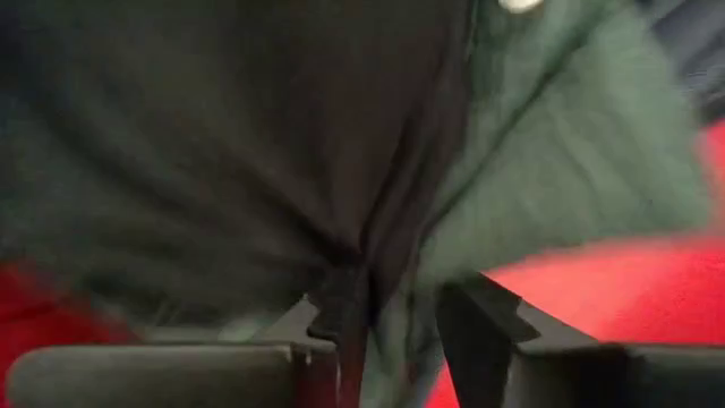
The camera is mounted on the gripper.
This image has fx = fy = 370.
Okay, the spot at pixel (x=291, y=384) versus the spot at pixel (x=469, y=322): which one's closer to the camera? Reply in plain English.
That would be the spot at pixel (x=291, y=384).

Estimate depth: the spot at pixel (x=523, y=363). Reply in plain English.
I'd say 5.6 cm.

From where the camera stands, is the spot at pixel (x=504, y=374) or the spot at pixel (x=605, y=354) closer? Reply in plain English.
That would be the spot at pixel (x=605, y=354).

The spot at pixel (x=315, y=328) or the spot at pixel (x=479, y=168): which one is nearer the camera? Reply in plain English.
the spot at pixel (x=315, y=328)

